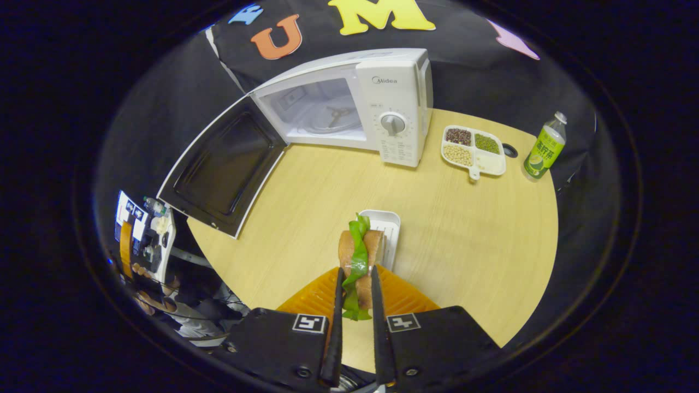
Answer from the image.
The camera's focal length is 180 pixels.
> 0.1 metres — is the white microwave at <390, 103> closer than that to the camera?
No.
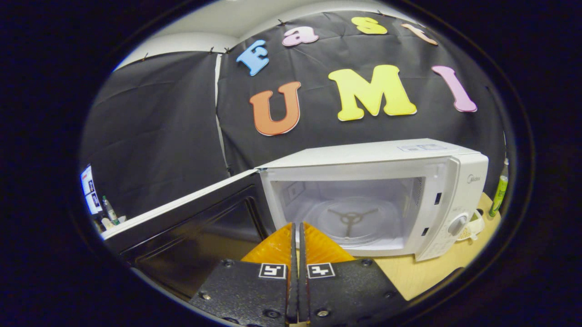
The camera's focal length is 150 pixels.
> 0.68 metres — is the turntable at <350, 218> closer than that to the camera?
Yes.
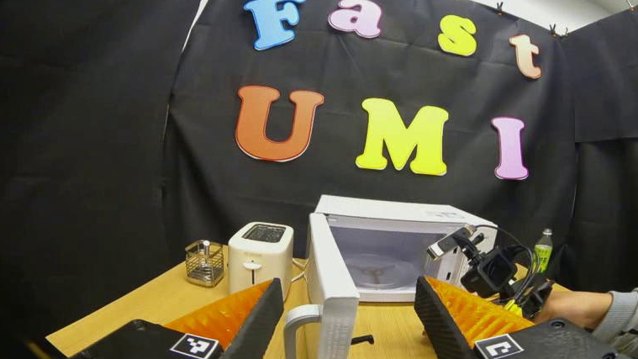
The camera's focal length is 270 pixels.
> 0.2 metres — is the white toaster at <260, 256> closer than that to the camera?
No.
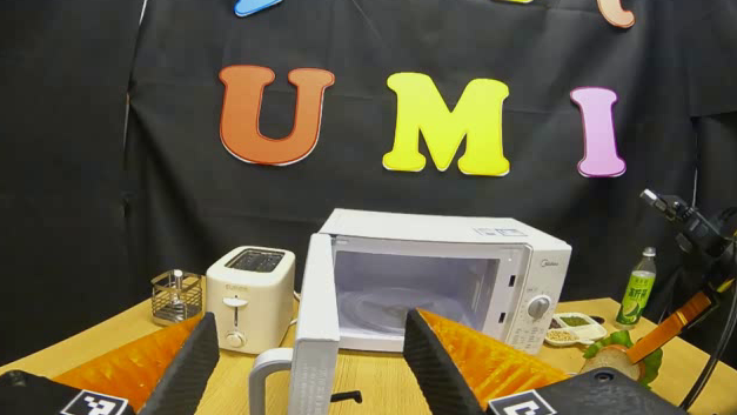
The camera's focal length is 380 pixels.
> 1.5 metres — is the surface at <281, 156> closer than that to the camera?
Yes.
